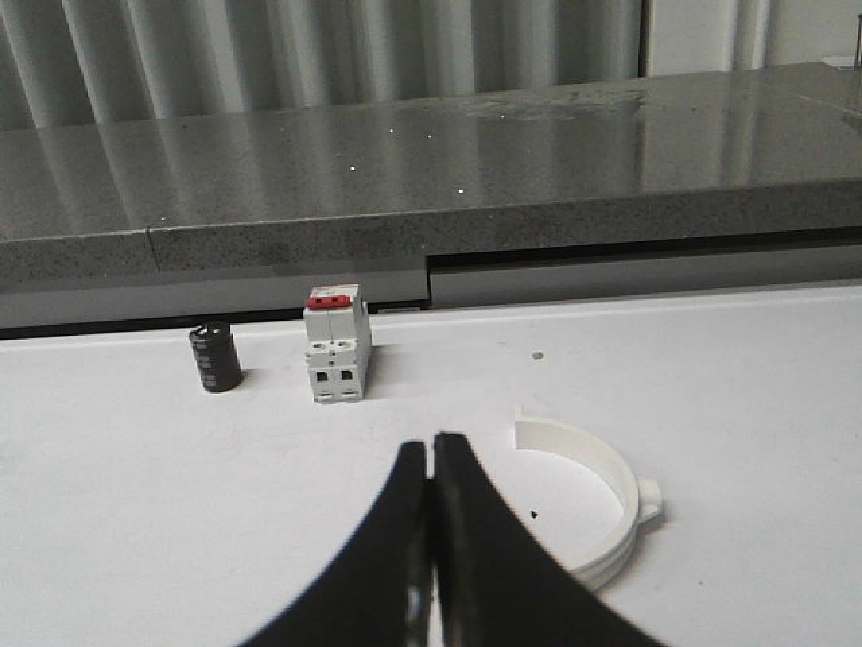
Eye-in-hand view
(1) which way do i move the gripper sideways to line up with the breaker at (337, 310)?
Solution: left
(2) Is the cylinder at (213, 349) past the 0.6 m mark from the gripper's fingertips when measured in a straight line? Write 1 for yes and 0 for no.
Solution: 0
